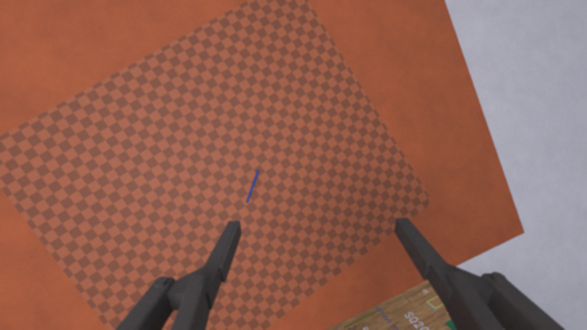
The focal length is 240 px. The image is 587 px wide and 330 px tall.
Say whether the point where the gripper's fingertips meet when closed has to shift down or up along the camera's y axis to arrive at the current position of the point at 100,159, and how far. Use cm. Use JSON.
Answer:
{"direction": "up", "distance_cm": 4.4}

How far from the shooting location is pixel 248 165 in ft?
1.13

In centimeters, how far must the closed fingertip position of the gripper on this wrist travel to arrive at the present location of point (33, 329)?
42.6

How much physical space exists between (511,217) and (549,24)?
1.41 meters

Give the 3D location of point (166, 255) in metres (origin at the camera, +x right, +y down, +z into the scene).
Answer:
(-0.176, 0.125, 0.327)

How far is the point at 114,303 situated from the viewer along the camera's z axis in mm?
317

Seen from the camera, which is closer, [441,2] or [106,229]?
[106,229]

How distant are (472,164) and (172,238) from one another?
1.591 ft

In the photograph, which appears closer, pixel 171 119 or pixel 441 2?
pixel 171 119

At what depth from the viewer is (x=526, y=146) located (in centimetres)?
113.1

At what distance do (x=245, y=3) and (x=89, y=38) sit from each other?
218mm

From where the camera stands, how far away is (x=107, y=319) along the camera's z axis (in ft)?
1.03

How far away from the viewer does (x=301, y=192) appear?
0.35m

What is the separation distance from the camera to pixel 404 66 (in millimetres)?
381

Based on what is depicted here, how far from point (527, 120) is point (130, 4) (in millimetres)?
1578

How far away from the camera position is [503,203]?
15.82 inches

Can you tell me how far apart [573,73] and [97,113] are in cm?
191.2

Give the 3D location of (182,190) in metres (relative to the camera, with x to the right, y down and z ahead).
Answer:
(-0.157, 0.035, 0.331)

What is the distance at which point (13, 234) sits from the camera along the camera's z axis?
303 mm

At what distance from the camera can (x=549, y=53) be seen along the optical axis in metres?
1.16

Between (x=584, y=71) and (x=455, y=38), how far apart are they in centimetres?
145.7

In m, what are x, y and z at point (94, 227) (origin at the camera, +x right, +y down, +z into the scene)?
(-0.266, 0.084, 0.315)

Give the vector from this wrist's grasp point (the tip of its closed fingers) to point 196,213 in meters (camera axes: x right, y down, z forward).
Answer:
(-0.151, 0.032, 0.194)

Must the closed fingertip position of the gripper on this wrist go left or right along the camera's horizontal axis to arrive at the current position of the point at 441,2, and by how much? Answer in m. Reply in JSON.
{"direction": "right", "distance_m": 0.233}
